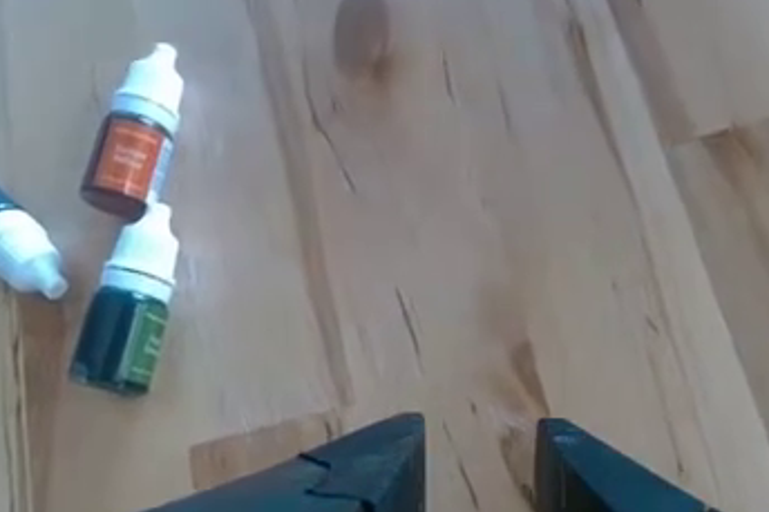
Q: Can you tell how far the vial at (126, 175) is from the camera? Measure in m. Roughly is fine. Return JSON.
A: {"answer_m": 0.19}
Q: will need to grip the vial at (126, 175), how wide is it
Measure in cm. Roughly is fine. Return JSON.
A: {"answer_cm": 2}
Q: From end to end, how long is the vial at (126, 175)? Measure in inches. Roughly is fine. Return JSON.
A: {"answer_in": 2}
